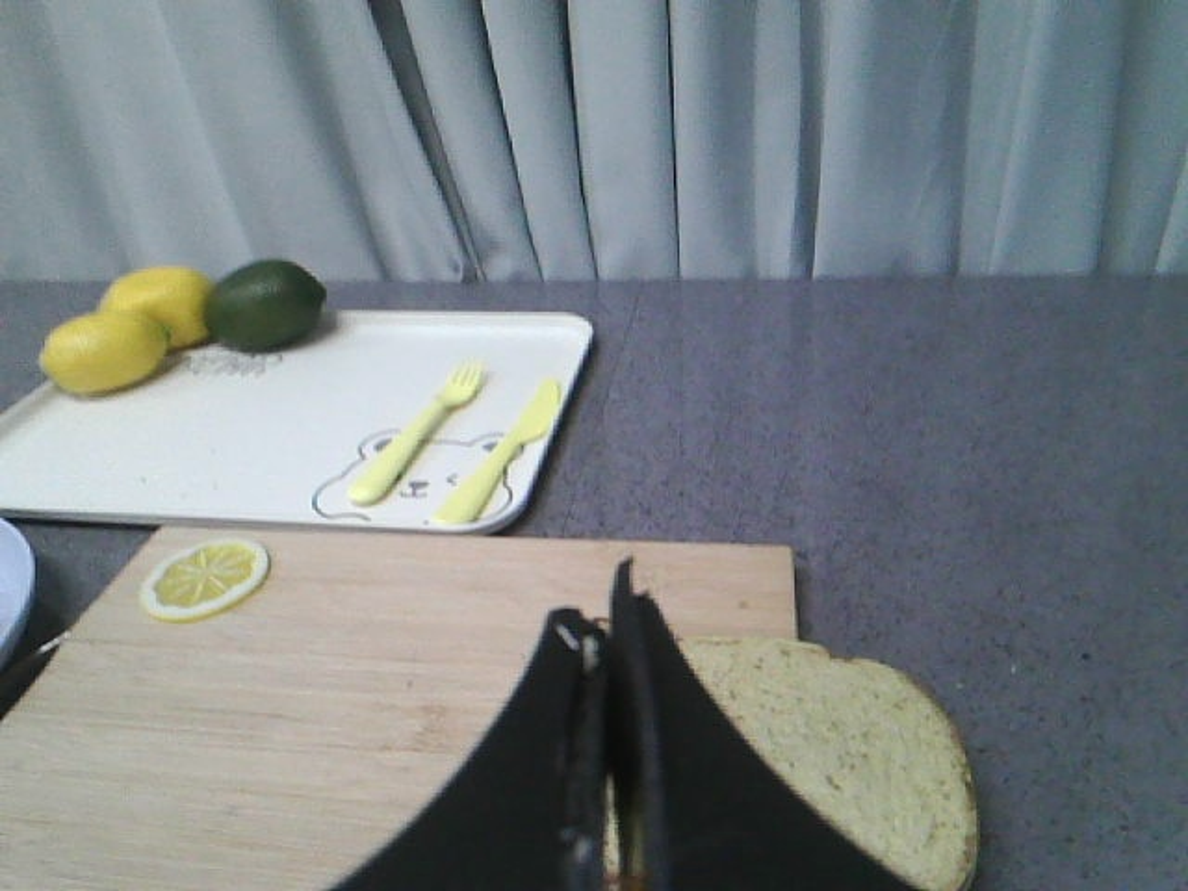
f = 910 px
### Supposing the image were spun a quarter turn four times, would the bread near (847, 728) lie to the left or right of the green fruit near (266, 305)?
Right

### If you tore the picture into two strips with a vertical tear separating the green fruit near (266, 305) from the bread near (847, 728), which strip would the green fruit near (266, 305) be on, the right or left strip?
Left

